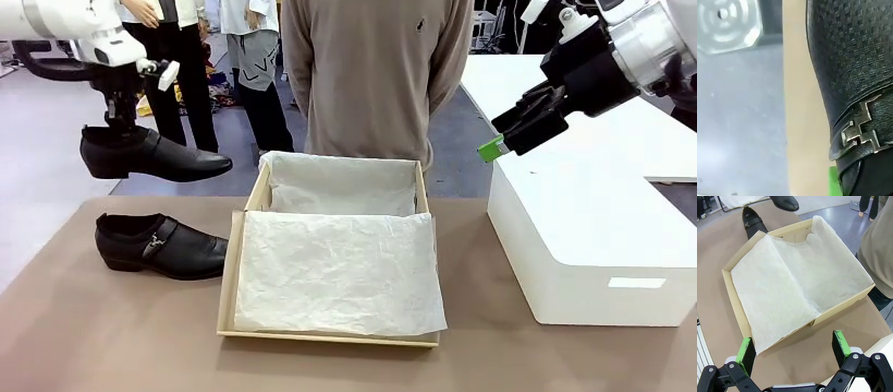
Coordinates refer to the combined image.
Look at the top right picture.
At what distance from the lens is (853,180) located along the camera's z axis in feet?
0.355

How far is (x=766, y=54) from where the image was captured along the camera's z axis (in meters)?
1.225

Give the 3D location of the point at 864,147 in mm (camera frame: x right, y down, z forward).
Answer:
(29, 20, 103)

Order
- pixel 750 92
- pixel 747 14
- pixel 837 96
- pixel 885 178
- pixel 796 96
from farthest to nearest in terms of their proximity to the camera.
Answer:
pixel 750 92 → pixel 747 14 → pixel 796 96 → pixel 837 96 → pixel 885 178

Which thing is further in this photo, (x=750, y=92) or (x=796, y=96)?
(x=750, y=92)

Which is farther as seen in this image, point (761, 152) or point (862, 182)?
point (761, 152)

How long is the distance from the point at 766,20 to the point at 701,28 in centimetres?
22.2

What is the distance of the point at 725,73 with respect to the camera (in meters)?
1.292

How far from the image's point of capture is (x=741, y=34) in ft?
2.622

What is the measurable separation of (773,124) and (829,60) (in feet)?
4.061

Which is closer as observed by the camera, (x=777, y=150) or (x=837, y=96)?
(x=837, y=96)

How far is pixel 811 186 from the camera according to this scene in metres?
0.368

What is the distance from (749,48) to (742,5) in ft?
0.471

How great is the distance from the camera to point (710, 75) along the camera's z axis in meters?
1.309

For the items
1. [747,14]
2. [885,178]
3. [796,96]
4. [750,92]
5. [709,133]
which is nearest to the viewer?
[885,178]

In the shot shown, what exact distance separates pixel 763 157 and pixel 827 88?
4.461ft

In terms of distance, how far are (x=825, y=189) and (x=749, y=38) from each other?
1.885 feet

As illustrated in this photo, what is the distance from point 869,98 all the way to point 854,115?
10 millimetres

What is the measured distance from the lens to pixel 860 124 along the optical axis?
0.106 m

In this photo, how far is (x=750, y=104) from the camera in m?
1.331

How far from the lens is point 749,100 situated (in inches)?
52.09

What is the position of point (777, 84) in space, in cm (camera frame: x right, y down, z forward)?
(-8.4, -6.7, 126.6)

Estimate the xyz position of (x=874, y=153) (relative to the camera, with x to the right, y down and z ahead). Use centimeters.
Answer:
(3.3, 2.3, 10.1)
